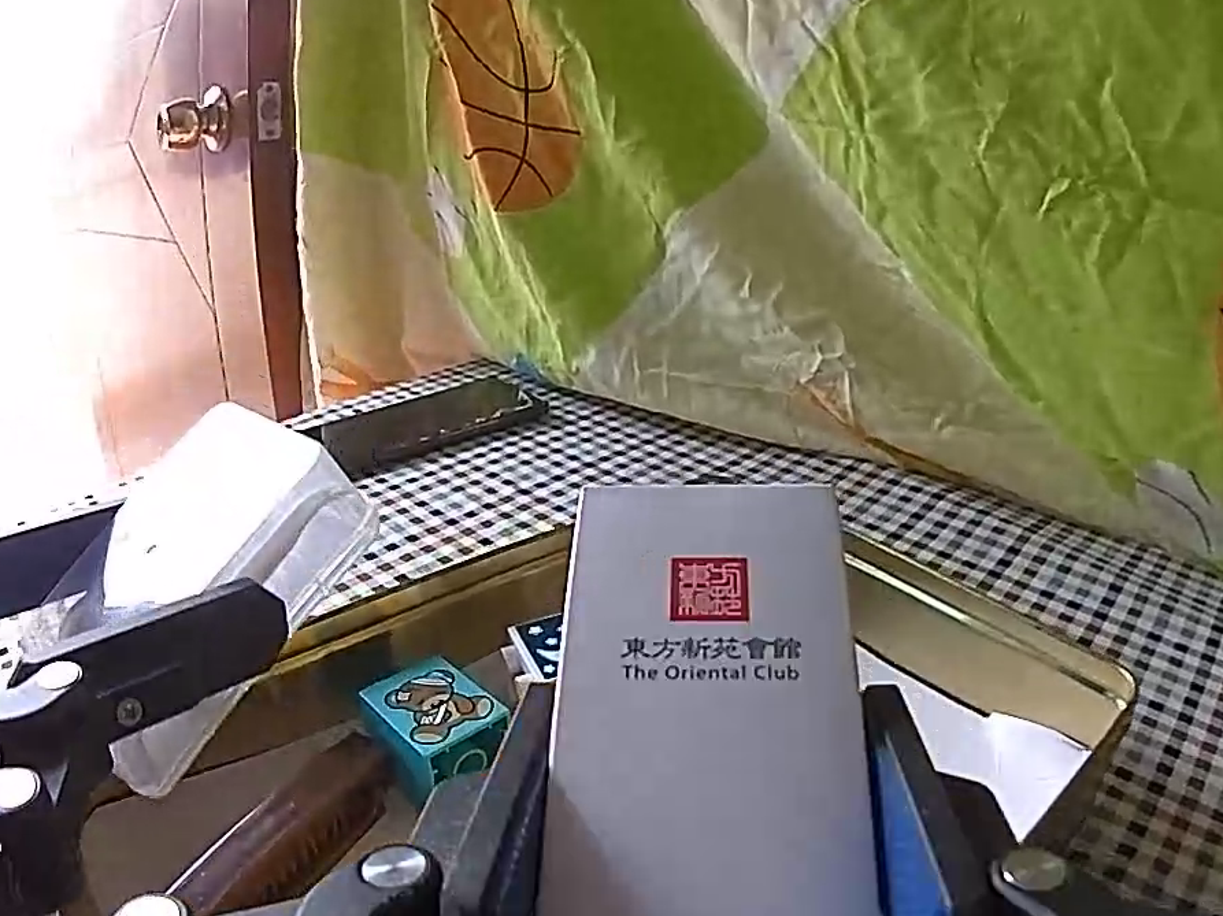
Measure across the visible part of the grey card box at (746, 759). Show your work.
Real size: about 3.9 cm
Endpoints: (551, 759), (866, 759)
Size in the image = 866 - 551 = 315 px
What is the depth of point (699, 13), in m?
0.415
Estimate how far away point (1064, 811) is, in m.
0.203
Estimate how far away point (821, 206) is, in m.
0.424
